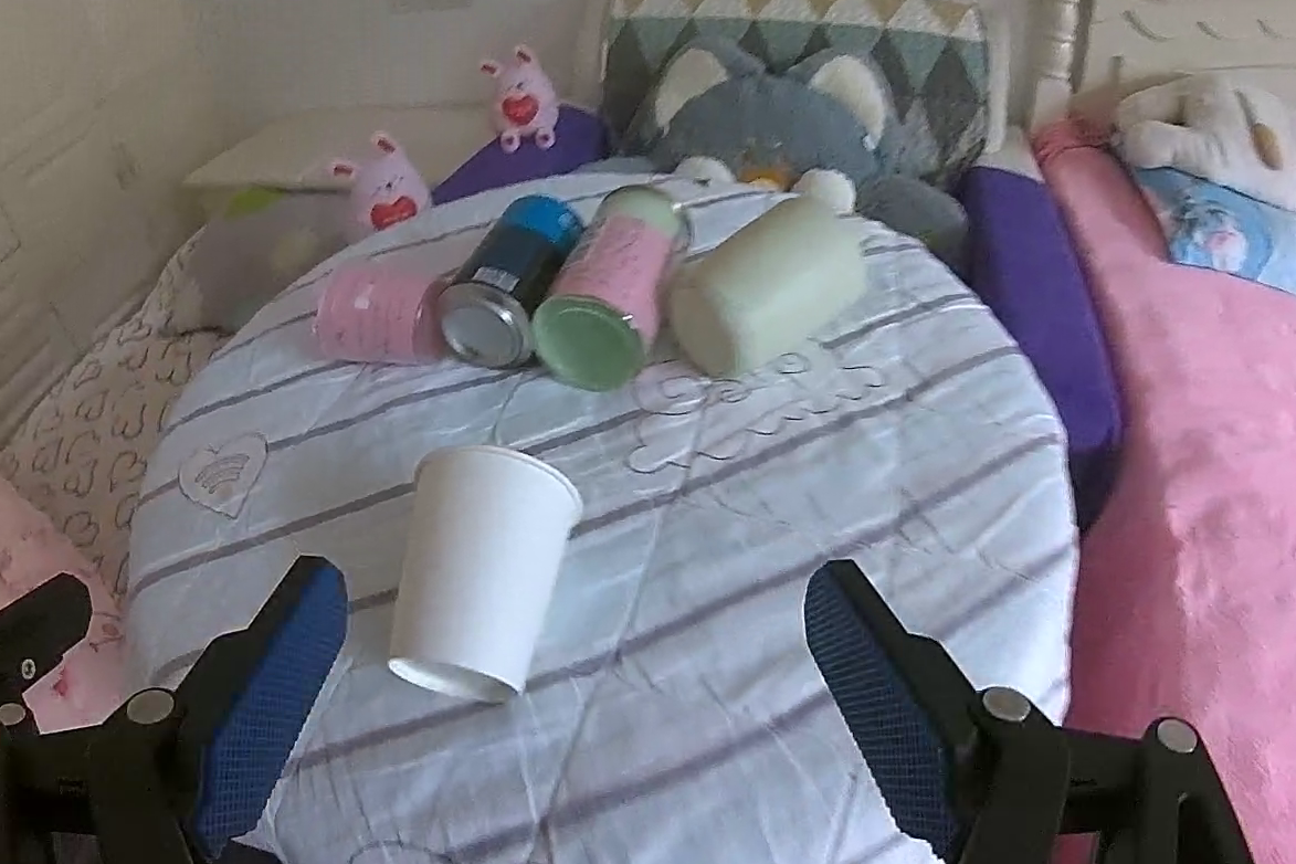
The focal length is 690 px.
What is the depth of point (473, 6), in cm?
132.8
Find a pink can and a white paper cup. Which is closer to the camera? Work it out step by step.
Pink can: at (378, 313), depth ≈ 38.8 cm
White paper cup: at (495, 517), depth ≈ 25.4 cm
Comparison: 25.4 < 38.8
Closer to the camera: white paper cup
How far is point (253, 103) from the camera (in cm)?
177.2
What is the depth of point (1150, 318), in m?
0.579
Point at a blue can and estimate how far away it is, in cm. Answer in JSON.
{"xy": [502, 283], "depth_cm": 37.8}
